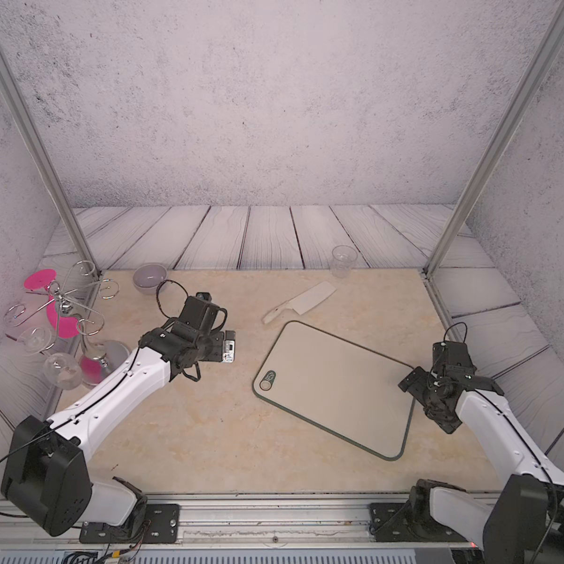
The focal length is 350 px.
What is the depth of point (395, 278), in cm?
122.6
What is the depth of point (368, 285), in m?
1.20
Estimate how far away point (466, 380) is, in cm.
60.9
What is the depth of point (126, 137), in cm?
92.2
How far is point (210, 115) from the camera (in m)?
0.89
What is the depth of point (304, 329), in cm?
107.5
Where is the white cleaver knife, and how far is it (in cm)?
(301, 303), 114.3 cm
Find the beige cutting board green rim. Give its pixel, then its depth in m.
(351, 391), 0.939 m
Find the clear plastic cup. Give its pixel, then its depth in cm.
(343, 255), 122.1 cm
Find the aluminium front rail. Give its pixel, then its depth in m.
(232, 526), 0.757 m
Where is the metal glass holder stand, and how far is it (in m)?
(69, 297), 0.783 m
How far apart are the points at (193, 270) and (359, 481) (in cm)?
81.9
